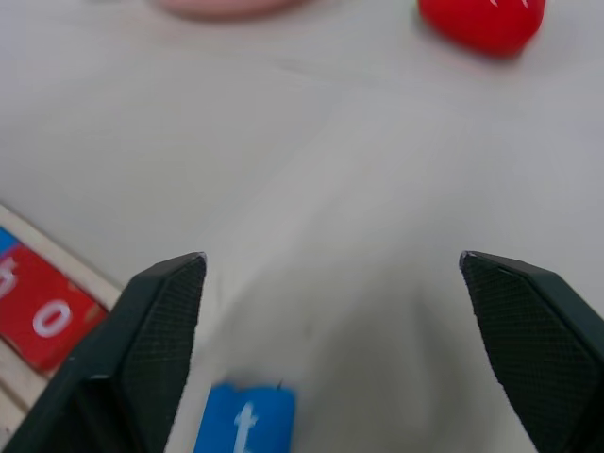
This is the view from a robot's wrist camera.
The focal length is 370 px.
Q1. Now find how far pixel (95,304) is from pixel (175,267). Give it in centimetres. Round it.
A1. roughly 9cm

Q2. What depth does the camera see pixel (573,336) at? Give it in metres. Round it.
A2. Somewhere near 0.06m.

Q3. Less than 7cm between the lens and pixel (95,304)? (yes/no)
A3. No.

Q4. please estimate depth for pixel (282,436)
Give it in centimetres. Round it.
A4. I'd say 12cm.

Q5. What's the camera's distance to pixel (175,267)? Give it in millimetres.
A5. Approximately 82mm.

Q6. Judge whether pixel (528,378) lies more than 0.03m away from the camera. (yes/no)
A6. Yes.

